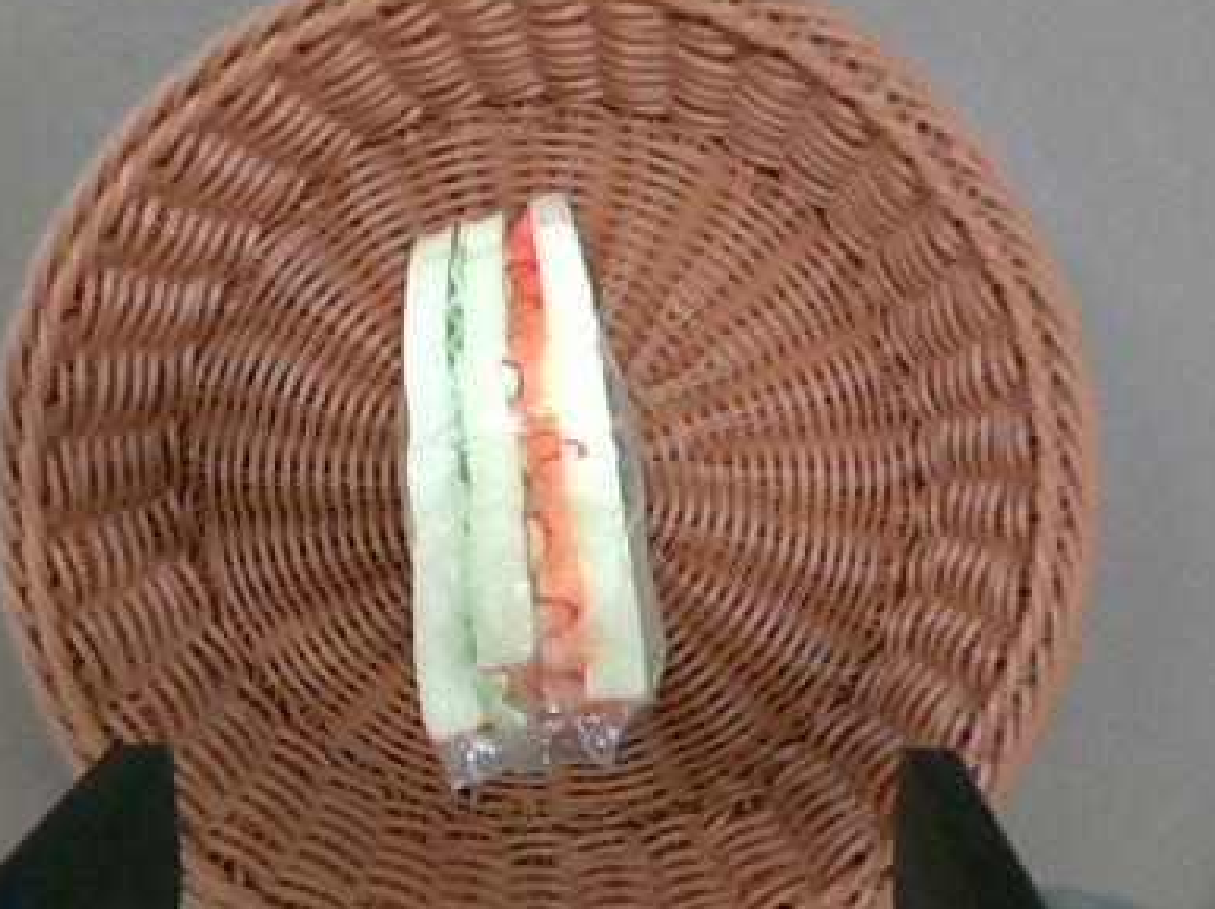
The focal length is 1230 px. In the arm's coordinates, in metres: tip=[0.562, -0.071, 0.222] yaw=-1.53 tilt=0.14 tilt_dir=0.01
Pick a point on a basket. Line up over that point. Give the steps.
Basket: at (841, 336)
Spot straight below the gripper: (575, 608)
Offset right in the picture ~ 0.074 m
Offset up in the picture ~ 0.058 m
Picture right, in the arm's axes = (cos(yaw), sin(yaw)) = (cos(-1.53), sin(-1.53)) = (0.041, -0.999)
Picture up, in the arm's axes = (-sin(yaw), cos(yaw)) = (0.999, 0.041)
Move = offset right * picture right + offset up * picture up = 0.074 * (0.041, -0.999) + 0.058 * (0.999, 0.041) = (0.061, -0.072) m
New position = tip + move = (0.562, -0.071) + (0.061, -0.072) = (0.623, -0.143) m
Distance to move = sqrt(0.061**2 + (-0.072)**2) = 0.094 m
Lined up before the move (within 0.02 m)? 0.094 >= 0.02, so no
